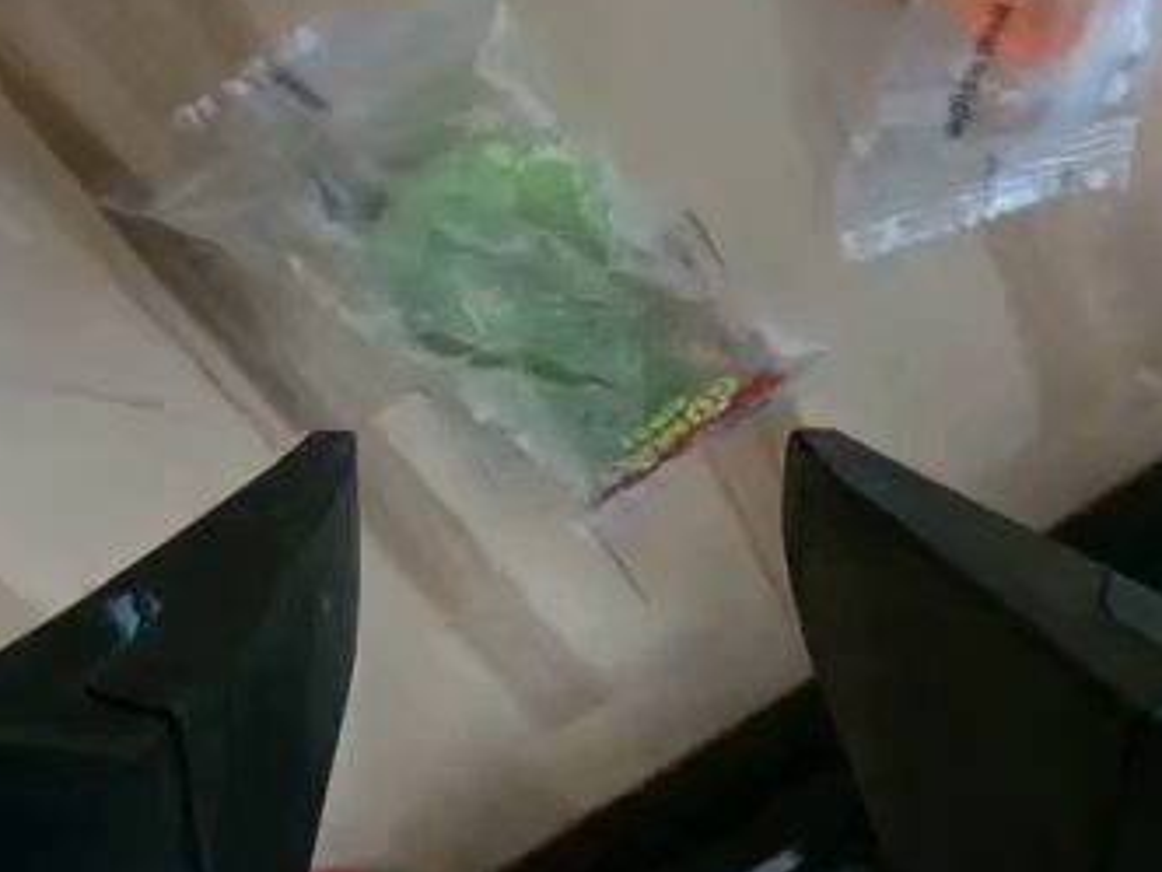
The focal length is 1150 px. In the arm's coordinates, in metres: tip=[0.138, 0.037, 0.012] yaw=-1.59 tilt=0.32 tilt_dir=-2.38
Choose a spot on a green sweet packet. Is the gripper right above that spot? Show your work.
Green sweet packet: at (519, 271)
Spot straight below the gripper: (536, 330)
Error right in the picture ~ -0.002 m
Error up in the picture ~ 0.009 m
Picture right, in the arm's axes = (cos(yaw), sin(yaw)) = (cos(-1.59), sin(-1.59)) = (-0.019, -1.000)
Picture up, in the arm's axes = (-sin(yaw), cos(yaw)) = (1.000, -0.019)
Move = error right * picture right + error up * picture up = -0.002 * (-0.019, -1.000) + 0.009 * (1.000, -0.019) = (0.009, 0.002) m
Goal = tip + move = (0.138, 0.037) + (0.009, 0.002) = (0.147, 0.039) m
Length of the move = sqrt(0.009**2 + 0.002**2) = 0.009 m
Lined up (within 0.02 m)? 0.009 < 0.02, so yes
